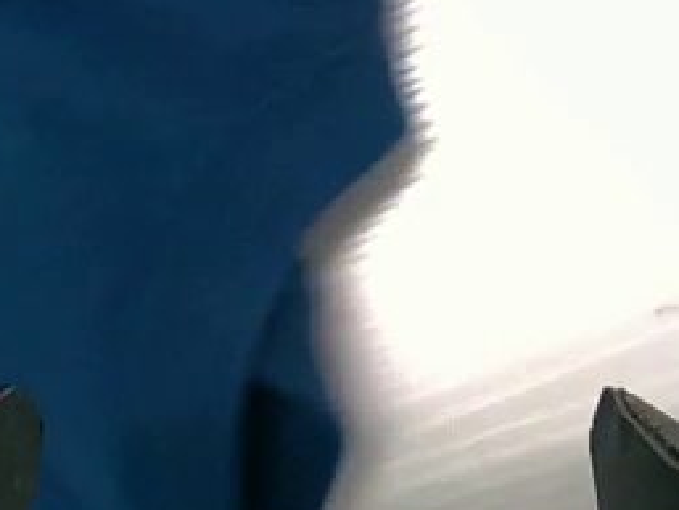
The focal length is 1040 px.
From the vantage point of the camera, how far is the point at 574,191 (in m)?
0.229

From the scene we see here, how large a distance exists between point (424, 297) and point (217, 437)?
0.055m

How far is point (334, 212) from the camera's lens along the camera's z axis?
0.778 ft

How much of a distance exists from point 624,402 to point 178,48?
0.141 meters

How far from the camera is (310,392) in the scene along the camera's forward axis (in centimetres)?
23.2

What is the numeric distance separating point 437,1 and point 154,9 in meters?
0.064

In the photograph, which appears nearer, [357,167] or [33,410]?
[33,410]

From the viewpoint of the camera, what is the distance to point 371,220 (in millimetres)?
236

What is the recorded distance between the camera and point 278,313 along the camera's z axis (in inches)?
9.25

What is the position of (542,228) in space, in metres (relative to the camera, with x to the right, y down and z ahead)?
(0.045, -0.006, 0.230)

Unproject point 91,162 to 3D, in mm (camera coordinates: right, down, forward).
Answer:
(-56, -21, 236)

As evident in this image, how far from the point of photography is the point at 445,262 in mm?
233

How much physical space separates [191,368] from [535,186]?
8.6 cm

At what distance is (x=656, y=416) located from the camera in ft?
0.433

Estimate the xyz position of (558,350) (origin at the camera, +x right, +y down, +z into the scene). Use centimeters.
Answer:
(4.9, 2.1, 22.9)

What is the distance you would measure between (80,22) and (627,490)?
0.167 meters

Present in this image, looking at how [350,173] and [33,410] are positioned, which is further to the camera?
[350,173]

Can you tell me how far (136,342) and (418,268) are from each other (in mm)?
66

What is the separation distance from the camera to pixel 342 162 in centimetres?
23.4

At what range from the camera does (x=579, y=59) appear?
0.750 ft
